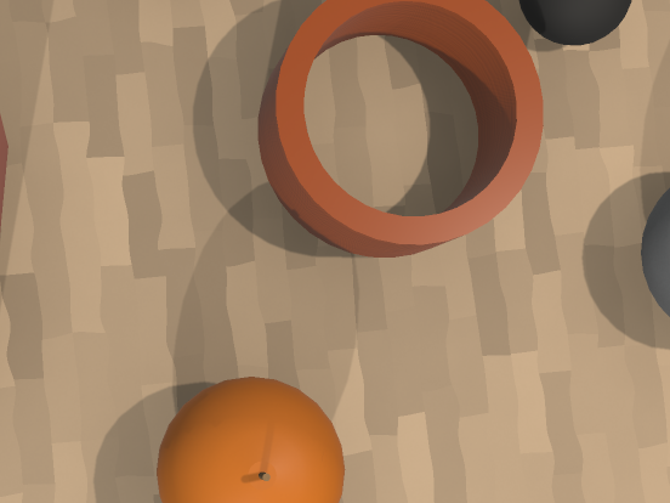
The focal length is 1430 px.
What's the distance from my viewpoint to the point at (5, 310)?
Close to 20.2 in.
Range to the point at (176, 267)?
Around 20.7 in.
Please report the distance between the lens and the point at (549, 440).
Maybe 21.5 in.
I want to know how far the point at (5, 310) is from the point at (666, 221).
It comes to 9.5 in.
What's the distance to the point at (666, 221) from the camera position?
It's roughly 20.3 in from the lens.
How far is the point at (464, 174) from where the picture was taken?
Around 21.6 in.
Report the point-to-point distance between the point at (464, 174) and the point at (549, 440).
Somewhere around 4.2 in.
